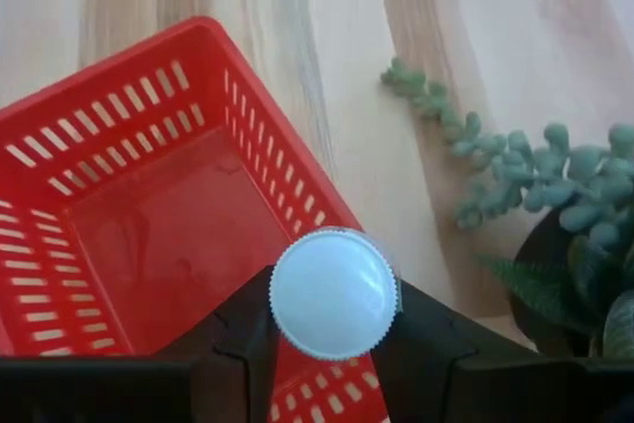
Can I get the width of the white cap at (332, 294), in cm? 2.8 cm
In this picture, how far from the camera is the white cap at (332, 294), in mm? 83 mm
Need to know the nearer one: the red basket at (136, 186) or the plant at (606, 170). the plant
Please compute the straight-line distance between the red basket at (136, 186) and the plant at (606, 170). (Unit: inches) 7.3 in
